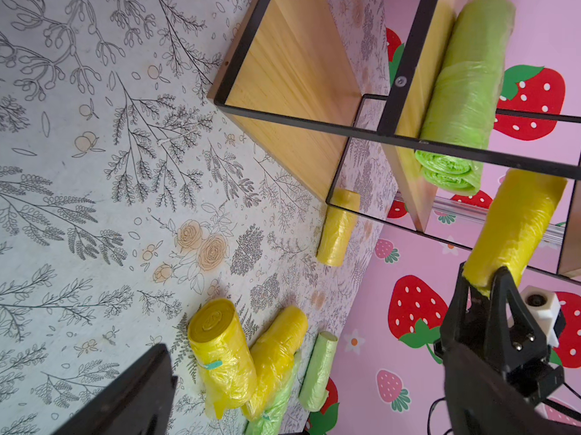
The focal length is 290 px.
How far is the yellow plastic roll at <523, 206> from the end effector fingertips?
The yellow plastic roll at <523, 206> is 28.7 cm away.

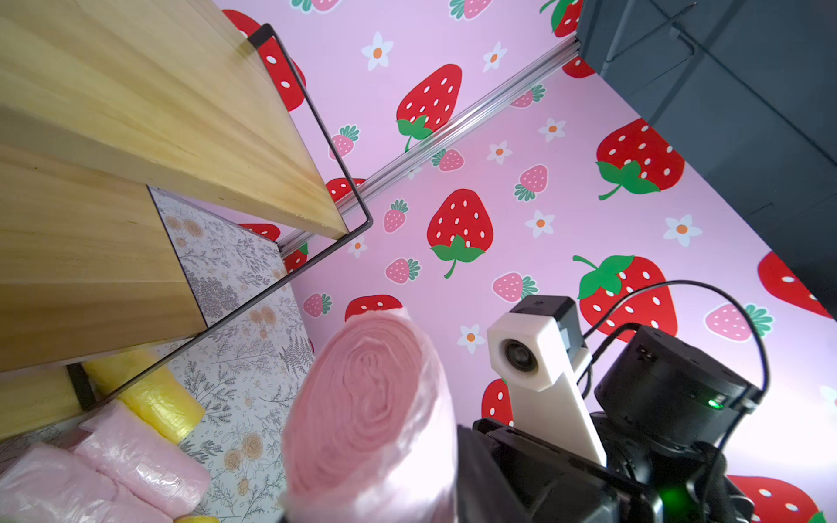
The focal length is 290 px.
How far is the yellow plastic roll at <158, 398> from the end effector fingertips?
The yellow plastic roll at <158, 398> is 40.5 cm away.

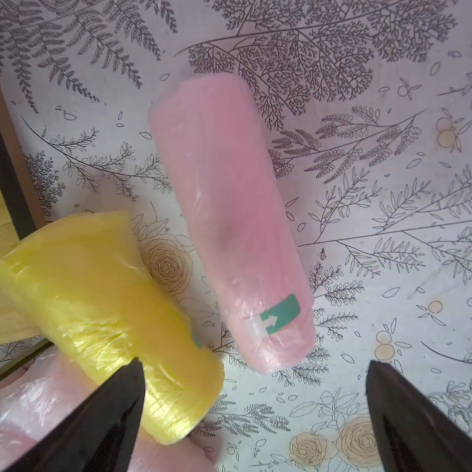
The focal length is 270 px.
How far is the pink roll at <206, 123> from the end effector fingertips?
The pink roll at <206, 123> is 11.1 cm away.

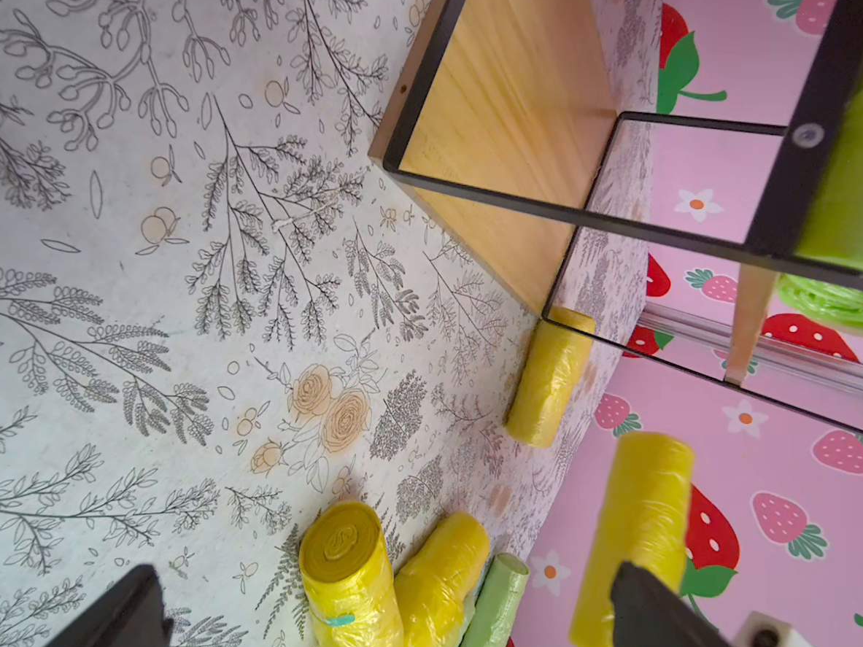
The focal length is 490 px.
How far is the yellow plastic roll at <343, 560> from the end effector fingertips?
The yellow plastic roll at <343, 560> is 19.9 cm away.

